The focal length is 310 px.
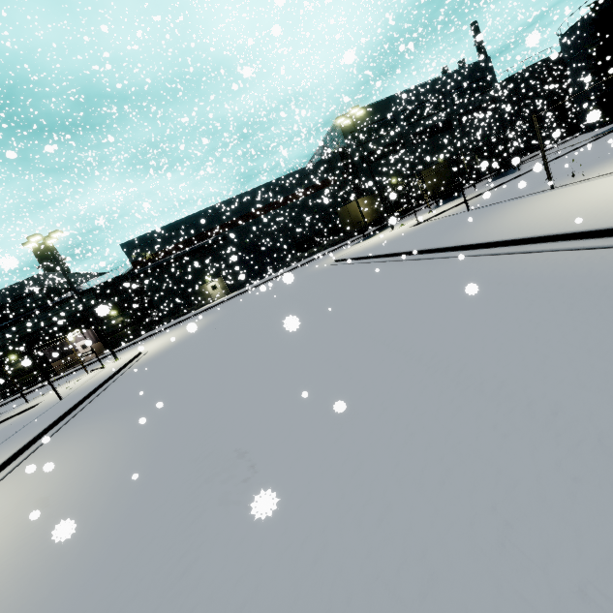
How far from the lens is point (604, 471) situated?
228 centimetres

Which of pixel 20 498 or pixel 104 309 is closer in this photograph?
pixel 104 309

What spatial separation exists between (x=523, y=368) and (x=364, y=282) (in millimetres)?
8878

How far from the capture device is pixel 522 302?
17.1ft

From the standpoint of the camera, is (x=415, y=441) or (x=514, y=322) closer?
(x=415, y=441)

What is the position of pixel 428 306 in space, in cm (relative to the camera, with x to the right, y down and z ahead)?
(272, 0, 692)

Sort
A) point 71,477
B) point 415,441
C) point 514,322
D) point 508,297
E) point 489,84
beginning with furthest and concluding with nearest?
point 489,84
point 71,477
point 508,297
point 514,322
point 415,441

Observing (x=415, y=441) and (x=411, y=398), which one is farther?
(x=411, y=398)

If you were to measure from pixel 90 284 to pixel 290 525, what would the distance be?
4793 centimetres

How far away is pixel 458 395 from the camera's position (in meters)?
3.74

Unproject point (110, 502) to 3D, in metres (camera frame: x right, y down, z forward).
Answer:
(-3.09, 3.08, 4.89)

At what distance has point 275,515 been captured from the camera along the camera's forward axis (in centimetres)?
321

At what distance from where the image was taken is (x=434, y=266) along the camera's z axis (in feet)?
32.8

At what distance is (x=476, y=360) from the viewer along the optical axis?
4242 mm

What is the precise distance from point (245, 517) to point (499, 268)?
7233 mm

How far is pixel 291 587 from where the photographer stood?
96.9 inches

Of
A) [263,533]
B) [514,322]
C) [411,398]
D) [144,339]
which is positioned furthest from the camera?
[144,339]

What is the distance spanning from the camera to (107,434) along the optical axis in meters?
8.24

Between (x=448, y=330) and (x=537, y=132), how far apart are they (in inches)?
493

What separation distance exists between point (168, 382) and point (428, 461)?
9905 millimetres

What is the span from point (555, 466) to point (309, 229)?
1628 inches

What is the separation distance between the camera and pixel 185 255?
37.9 meters

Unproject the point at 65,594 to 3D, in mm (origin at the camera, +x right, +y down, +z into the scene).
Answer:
(-2686, 3203, 3451)
